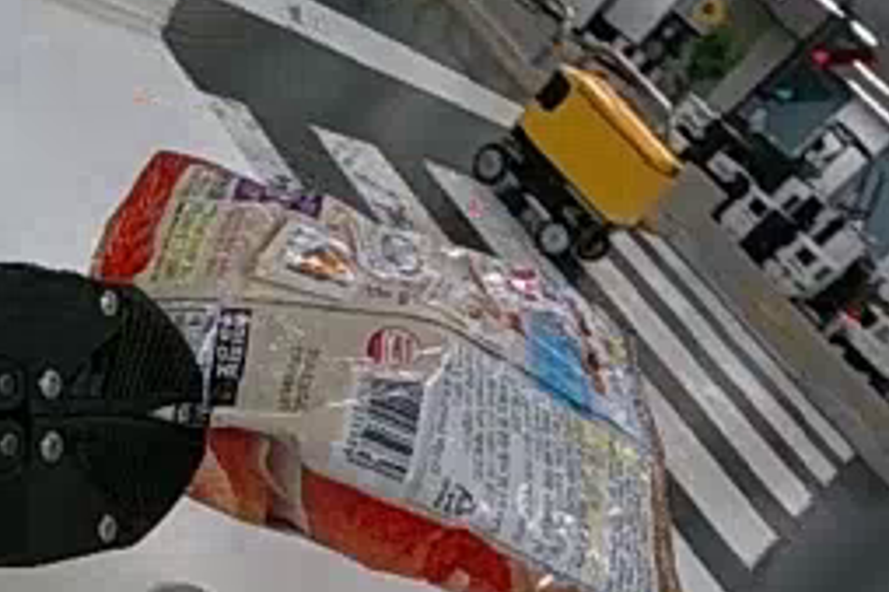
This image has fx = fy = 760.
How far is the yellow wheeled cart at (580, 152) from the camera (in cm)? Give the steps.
Actual size ~ 79.1 cm
Edge pixels: (531, 103), (645, 217)
Size in pixels = sqrt((645 - 531)**2 + (217 - 103)**2) = 161 px
Depth = focal length * actual size / size in pixels = 760 * 79.1 / 161 = 373.4 cm
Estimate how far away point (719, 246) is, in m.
7.361
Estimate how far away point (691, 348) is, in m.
4.403
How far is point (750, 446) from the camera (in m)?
3.895
